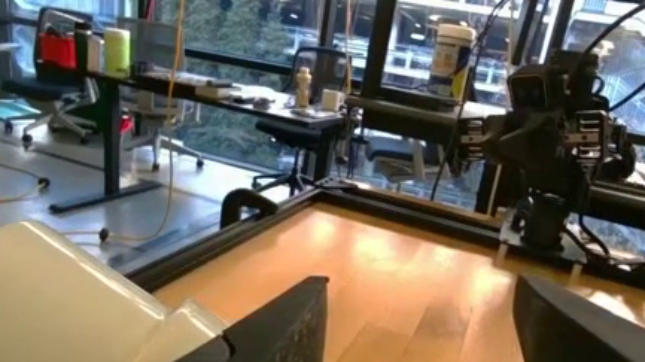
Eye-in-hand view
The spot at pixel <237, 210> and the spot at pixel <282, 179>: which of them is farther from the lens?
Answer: The spot at pixel <282, 179>.
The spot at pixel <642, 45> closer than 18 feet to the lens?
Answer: Yes.
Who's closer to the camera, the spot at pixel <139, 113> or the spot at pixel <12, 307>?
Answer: The spot at pixel <12, 307>.
